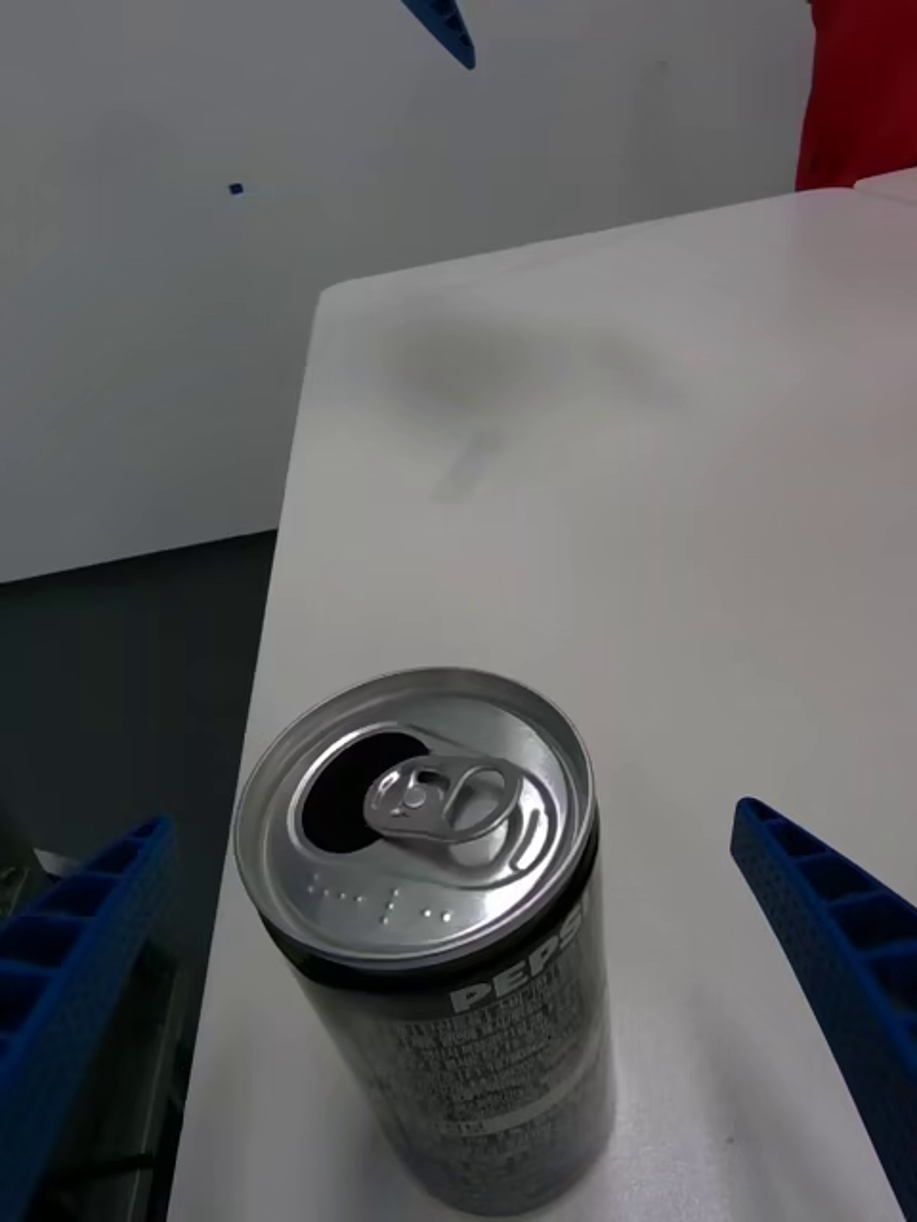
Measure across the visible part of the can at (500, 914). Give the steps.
Real span: about 4.3 cm
Opposite edges: (323, 1017), (597, 858)
Span in the image = sqrt((597 - 323)^2 + (1017 - 858)^2) = 317 px
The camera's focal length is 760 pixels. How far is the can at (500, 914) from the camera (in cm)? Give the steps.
Depth = focal length * real span / span in the image = 760 * 4.3 / 317 = 10.3 cm
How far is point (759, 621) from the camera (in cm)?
27.3
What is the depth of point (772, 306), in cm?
56.4
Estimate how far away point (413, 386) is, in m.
0.512
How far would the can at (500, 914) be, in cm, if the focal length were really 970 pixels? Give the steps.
Depth = focal length * real span / span in the image = 970 * 4.3 / 317 = 13.2 cm
